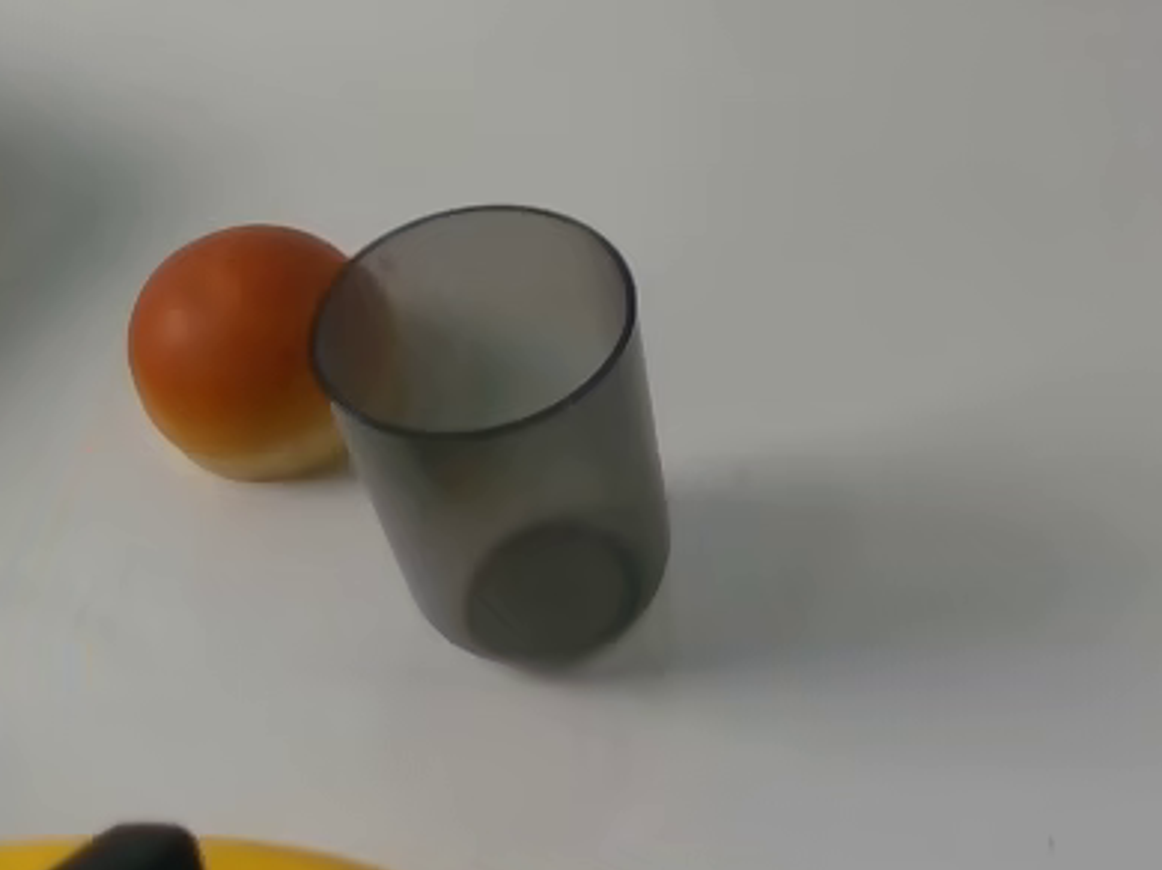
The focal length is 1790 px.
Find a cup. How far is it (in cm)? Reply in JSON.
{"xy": [499, 439], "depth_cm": 36.7}
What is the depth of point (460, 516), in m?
0.385
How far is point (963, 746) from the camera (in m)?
0.423
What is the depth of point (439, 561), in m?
0.403
